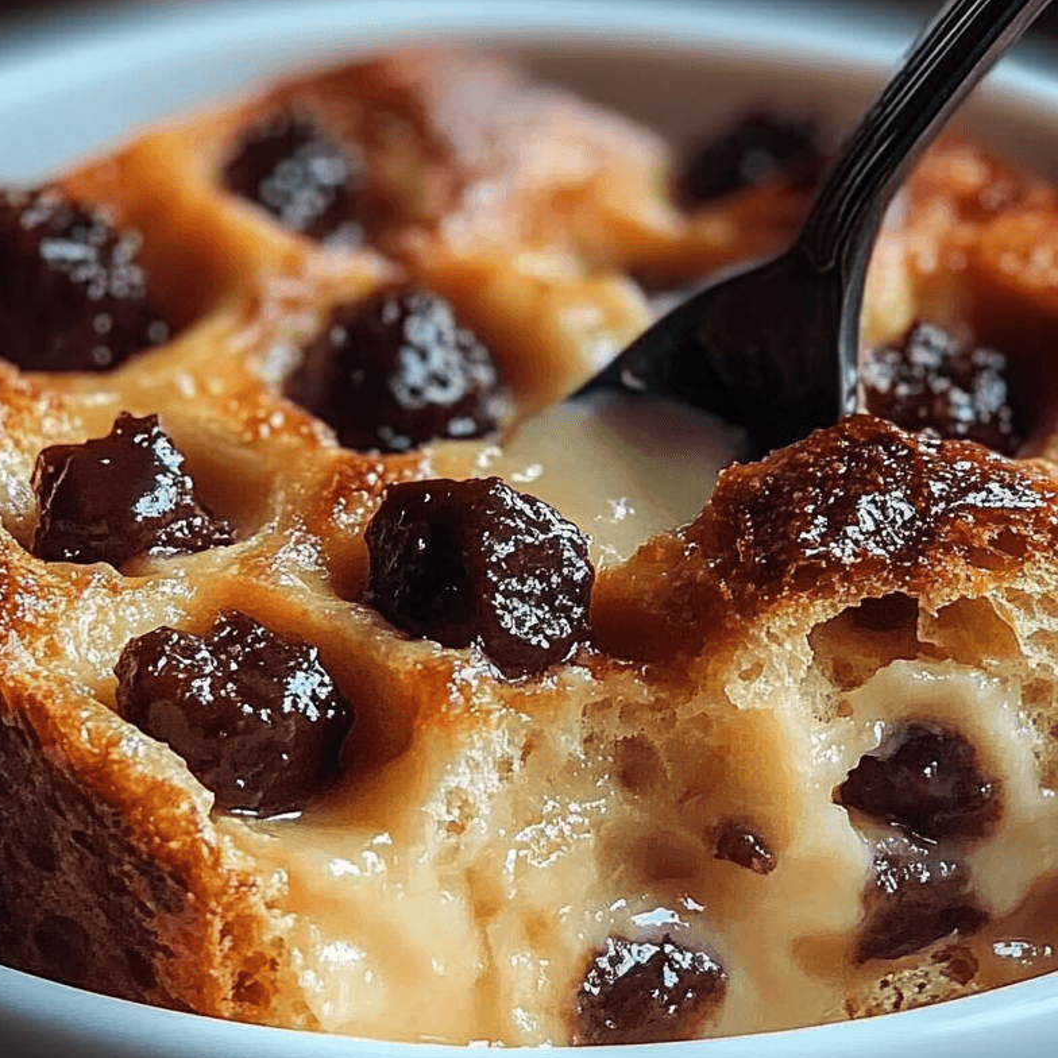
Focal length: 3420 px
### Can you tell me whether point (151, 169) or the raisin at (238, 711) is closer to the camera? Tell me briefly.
Closer: the raisin at (238, 711)

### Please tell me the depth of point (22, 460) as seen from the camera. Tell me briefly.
The camera is 24 cm from point (22, 460).

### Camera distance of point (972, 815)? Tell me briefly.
About 23 cm.

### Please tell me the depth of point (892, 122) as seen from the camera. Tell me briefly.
Roughly 25 cm from the viewpoint.

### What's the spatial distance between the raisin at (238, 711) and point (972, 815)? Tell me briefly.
Close to 5 cm.

